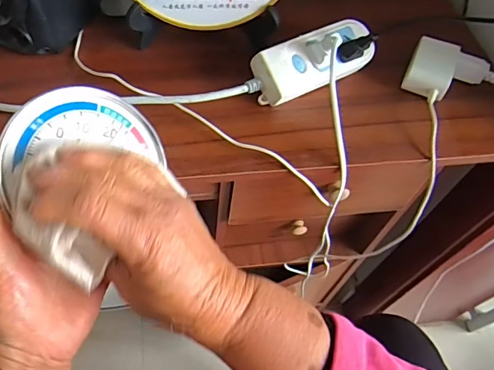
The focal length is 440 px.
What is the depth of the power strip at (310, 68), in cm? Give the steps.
Opposite edges: (255, 79), (369, 33)
Actual size ≈ 12.7 cm
Size in pixels = √((369 - 255)² + (79 - 33)²) = 123 px
Distance from the camera = focal length · actual size / size in pixels = 440 · 12.7 / 123 = 45.4 cm
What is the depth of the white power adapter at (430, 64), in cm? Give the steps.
Opposite edges: (441, 40), (421, 96)
Actual size ≈ 6.1 cm
Size in pixels = √((441 - 421)² + (96 - 40)²) = 59 px
Distance from the camera = focal length · actual size / size in pixels = 440 · 6.1 / 59 = 45.5 cm
